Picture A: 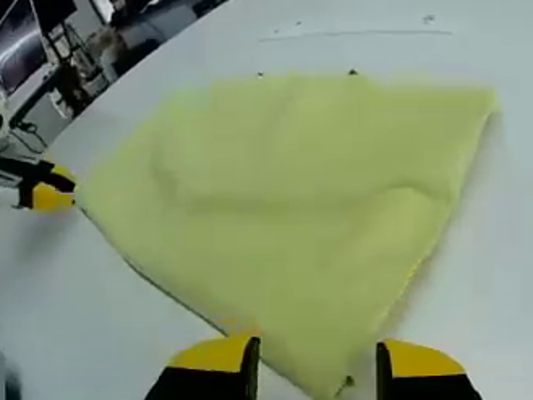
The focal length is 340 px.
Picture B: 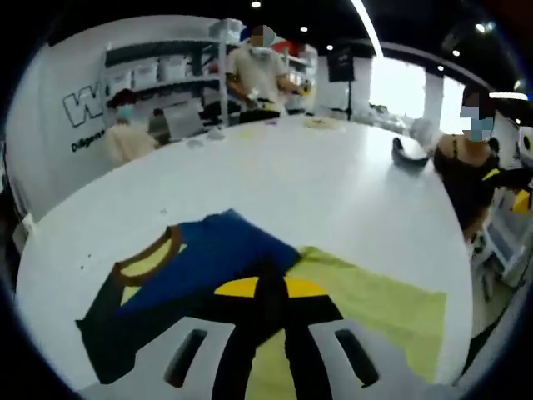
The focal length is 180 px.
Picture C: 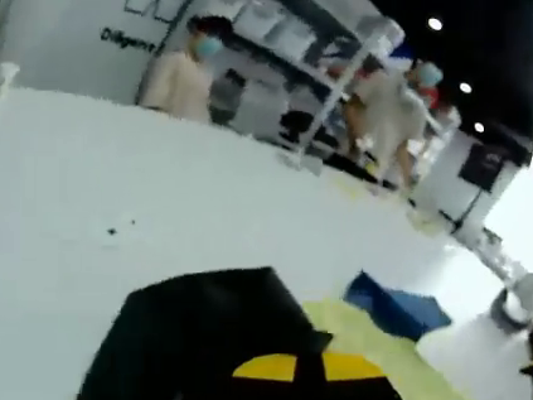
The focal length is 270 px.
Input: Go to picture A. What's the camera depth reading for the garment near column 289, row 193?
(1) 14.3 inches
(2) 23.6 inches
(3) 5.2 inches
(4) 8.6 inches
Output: 4
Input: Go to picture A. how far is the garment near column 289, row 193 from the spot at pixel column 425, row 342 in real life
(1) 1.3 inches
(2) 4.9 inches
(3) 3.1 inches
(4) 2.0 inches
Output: 2
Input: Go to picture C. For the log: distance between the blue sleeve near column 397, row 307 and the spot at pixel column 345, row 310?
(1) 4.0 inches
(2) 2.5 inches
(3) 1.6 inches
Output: 1
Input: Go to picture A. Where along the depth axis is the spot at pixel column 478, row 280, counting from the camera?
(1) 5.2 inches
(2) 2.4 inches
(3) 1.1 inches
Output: 1
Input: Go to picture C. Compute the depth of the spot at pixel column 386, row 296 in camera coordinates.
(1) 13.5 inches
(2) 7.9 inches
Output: 1
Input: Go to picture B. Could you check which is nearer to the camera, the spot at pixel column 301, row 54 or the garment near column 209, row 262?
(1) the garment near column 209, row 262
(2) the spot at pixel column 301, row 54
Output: 1
